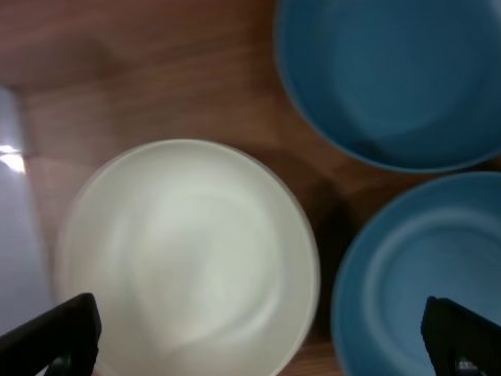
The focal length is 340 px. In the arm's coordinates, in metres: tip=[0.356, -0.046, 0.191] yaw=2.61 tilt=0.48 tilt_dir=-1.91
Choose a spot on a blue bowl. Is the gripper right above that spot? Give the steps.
Blue bowl: at (426, 79)
Spot straight below the gripper: (291, 237)
Error right in the picture ≈ 0.112 m
Error up in the picture ≈ 0.134 m
Picture right, in the arm's axes = (cos(yaw), sin(yaw)) = (cos(2.61), sin(2.61)) = (-0.862, 0.507)
Picture up, in the arm's axes = (-sin(yaw), cos(yaw)) = (-0.507, -0.862)
Move = error right × picture right + error up × picture up = 0.112 × (-0.862, 0.507) + 0.134 × (-0.507, -0.862) = (-0.164, -0.059) m
Goal = tip + move = (0.356, -0.046) + (-0.164, -0.059) = (0.192, -0.105) m
Length of the move = √((-0.164)² + (-0.059)²) = 0.174 m
Lined up (within 0.02 m)? 0.174 ≥ 0.02, so no
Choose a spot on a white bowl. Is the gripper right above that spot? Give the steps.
White bowl: at (187, 247)
Spot straight below the gripper: (291, 237)
Error right in the picture ≈ -0.095 m
Error up in the picture ≈ -0.012 m
Picture right, in the arm's axes = (cos(yaw), sin(yaw)) = (cos(2.61), sin(2.61)) = (-0.862, 0.507)
Picture up, in the arm's axes = (-sin(yaw), cos(yaw)) = (-0.507, -0.862)
Move = error right × picture right + error up × picture up = -0.095 × (-0.862, 0.507) + (-0.012) × (-0.507, -0.862) = (0.088, -0.038) m
Goal = tip + move = (0.356, -0.046) + (0.088, -0.038) = (0.444, -0.084) m
Length of the move = √(0.088² + (-0.038)²) = 0.096 m
Lined up (within 0.02 m)? 0.096 ≥ 0.02, so no
